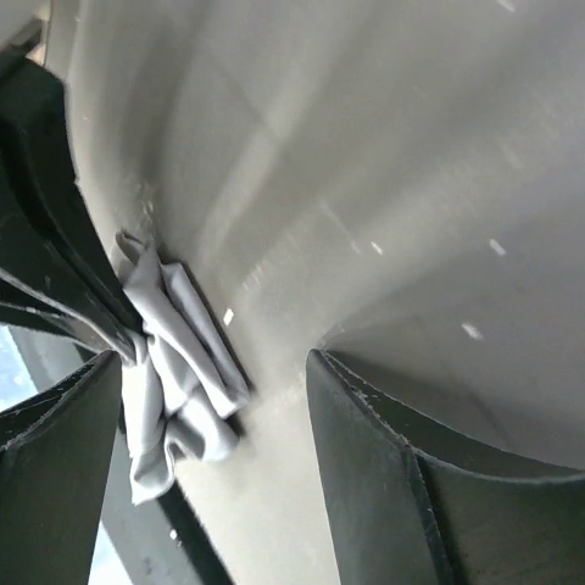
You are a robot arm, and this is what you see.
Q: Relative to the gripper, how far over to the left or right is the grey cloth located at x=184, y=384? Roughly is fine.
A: Around 13 mm to the left.
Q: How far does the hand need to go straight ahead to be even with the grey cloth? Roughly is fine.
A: 14 mm.
